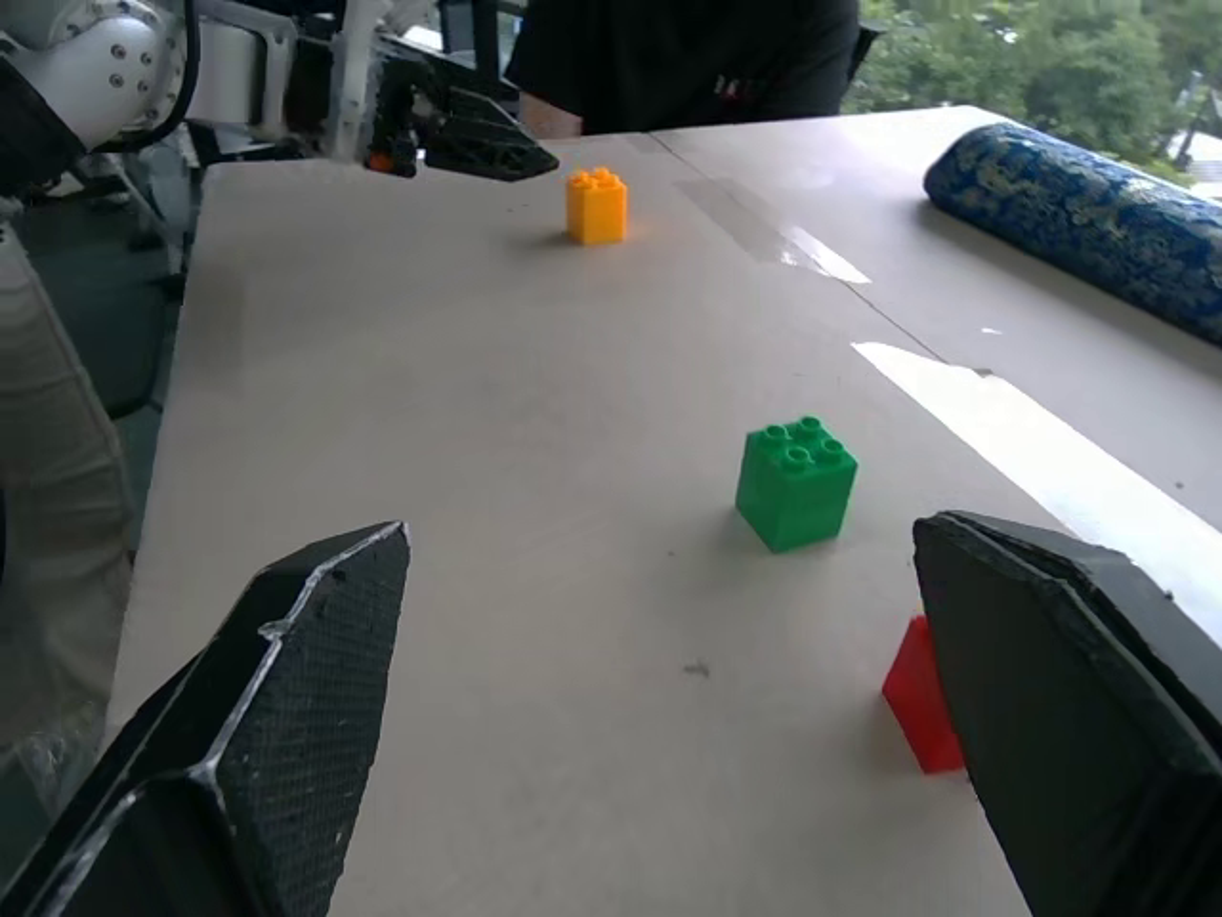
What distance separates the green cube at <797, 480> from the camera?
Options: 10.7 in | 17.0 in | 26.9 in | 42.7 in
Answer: 10.7 in
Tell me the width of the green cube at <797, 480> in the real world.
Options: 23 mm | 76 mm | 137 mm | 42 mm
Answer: 42 mm
